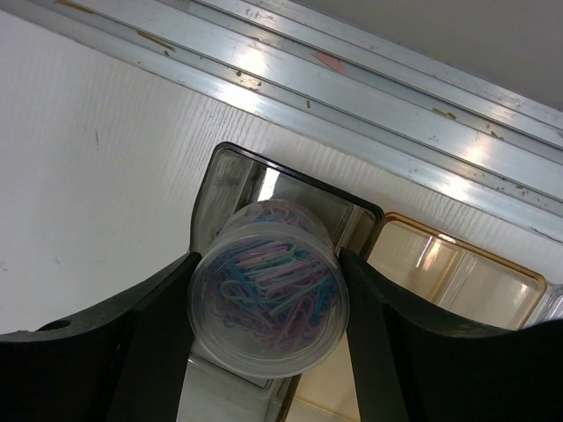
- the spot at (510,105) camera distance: 21.9 cm
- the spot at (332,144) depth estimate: 22.7 cm
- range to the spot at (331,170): 21.6 cm
